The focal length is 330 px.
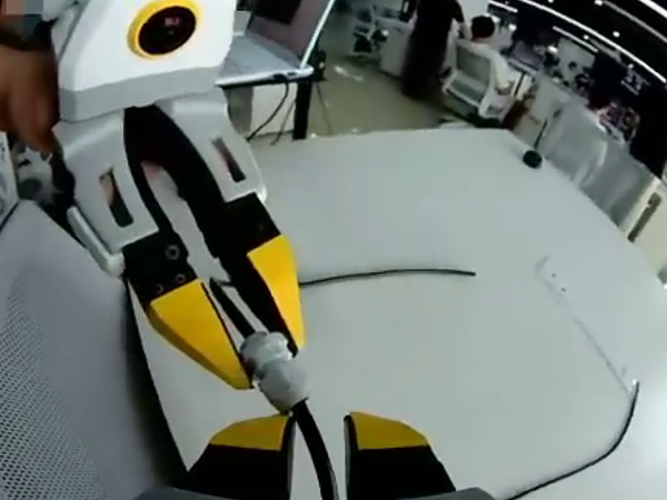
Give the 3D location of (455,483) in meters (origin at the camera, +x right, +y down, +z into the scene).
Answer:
(0.123, 0.224, 0.241)

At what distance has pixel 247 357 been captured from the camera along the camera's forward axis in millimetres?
118

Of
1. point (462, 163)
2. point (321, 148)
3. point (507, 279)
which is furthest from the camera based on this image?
point (462, 163)

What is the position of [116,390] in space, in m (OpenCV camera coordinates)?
(-0.202, 0.132, 0.237)

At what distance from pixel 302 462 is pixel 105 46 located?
1.004 feet

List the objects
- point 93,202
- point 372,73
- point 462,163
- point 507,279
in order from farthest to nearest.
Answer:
point 372,73, point 462,163, point 507,279, point 93,202

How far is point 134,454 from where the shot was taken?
205 millimetres

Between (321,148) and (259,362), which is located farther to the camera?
(321,148)

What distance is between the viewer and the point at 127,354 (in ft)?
0.900

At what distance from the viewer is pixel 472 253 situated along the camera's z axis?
47.8 centimetres

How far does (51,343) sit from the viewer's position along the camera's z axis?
185 millimetres

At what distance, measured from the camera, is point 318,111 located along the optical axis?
8.153ft

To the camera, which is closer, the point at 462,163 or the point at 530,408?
the point at 530,408

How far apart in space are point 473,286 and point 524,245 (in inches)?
7.65

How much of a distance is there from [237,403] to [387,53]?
4109 mm

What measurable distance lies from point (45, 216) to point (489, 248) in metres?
0.599

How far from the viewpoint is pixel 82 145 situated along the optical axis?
9.2 cm

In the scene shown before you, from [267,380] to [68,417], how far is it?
203 mm

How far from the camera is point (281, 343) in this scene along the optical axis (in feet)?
0.408

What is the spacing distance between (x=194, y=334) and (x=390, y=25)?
13.794 feet

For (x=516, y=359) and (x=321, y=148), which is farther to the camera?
(x=321, y=148)

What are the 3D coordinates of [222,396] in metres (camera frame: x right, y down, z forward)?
(-0.100, 0.135, 0.266)

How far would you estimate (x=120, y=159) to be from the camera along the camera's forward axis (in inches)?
4.06
